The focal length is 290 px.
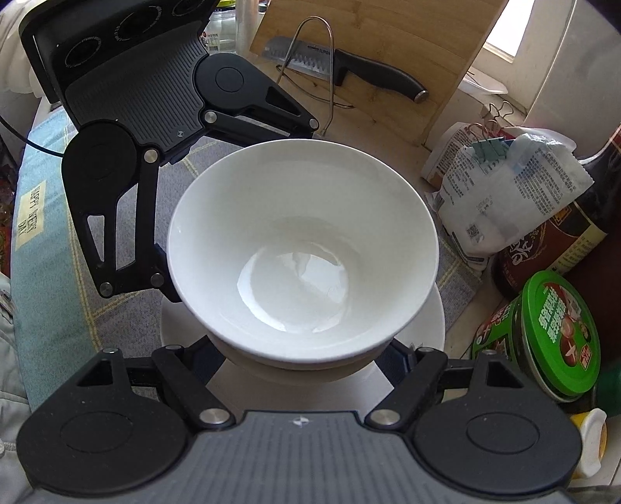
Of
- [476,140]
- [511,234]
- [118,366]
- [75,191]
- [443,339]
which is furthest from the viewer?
[476,140]

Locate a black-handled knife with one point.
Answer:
(349, 66)

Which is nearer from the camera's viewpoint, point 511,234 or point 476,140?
point 511,234

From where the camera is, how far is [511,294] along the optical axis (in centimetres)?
22.7

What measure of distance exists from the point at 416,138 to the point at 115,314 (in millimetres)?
329

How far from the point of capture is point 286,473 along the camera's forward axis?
4.0 centimetres

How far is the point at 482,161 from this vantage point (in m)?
0.21

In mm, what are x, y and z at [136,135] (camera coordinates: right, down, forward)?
(-82, -65, 117)

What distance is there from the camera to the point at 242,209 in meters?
0.13

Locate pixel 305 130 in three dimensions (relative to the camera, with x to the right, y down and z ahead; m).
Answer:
(0.003, -0.087, 0.171)

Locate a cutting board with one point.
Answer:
(388, 50)

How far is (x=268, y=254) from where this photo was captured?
143 mm

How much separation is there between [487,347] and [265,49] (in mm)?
490

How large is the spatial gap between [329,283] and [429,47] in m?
0.27

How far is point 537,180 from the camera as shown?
6.41 inches

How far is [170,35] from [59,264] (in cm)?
24.2

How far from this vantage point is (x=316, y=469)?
41 millimetres

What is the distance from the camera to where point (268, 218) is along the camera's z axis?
14.2 cm

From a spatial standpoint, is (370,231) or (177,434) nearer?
(177,434)
